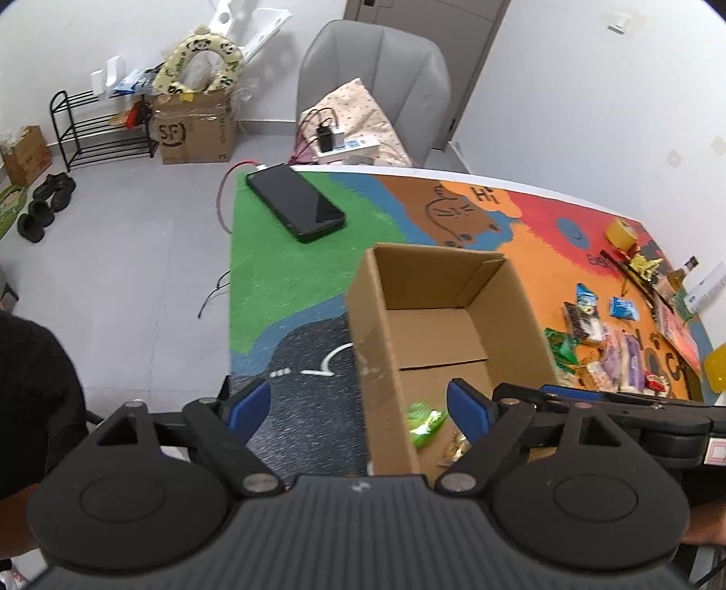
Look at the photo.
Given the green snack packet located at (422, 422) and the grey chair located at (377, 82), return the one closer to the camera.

green snack packet

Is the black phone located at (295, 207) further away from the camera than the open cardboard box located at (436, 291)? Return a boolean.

true

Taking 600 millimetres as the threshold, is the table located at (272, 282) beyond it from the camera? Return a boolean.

false

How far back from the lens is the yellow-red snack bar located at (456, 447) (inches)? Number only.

11.6

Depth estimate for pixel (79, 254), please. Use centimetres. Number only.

111.2

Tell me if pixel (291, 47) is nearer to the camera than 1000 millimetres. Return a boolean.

false

